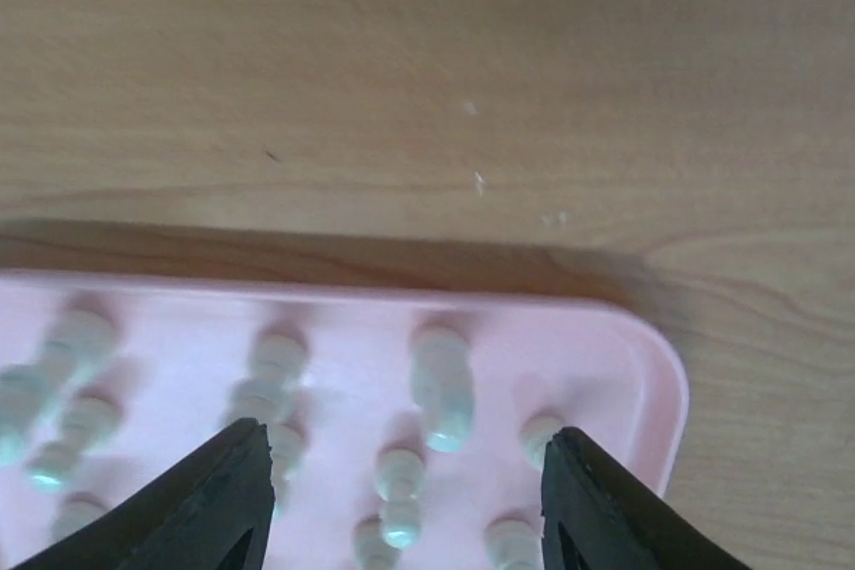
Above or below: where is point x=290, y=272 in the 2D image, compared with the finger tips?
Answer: In the 2D image, point x=290, y=272 is above the finger tips.
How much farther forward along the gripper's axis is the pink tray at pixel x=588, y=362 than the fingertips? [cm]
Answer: Approx. 6cm.
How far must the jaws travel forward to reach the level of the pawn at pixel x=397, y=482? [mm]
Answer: Estimated 47mm.
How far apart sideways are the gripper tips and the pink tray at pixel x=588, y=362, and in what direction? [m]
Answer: It comes to 0.05m right.
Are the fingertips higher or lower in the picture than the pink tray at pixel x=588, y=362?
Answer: The fingertips are lower in the picture.
